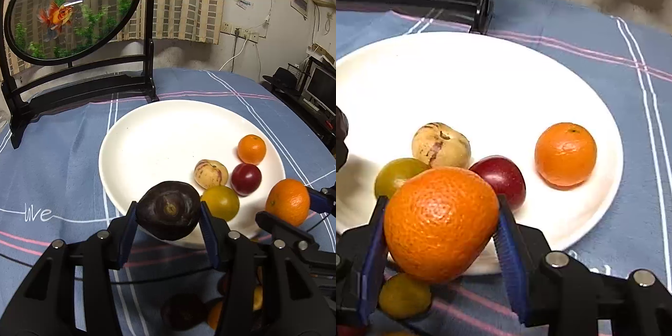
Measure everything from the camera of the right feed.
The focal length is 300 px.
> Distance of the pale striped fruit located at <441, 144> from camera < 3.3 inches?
no
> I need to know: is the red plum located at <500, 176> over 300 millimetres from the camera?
no
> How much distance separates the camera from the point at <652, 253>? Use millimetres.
192 millimetres
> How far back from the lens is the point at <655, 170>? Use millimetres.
243 millimetres
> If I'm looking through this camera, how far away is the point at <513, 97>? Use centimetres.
27.6 centimetres
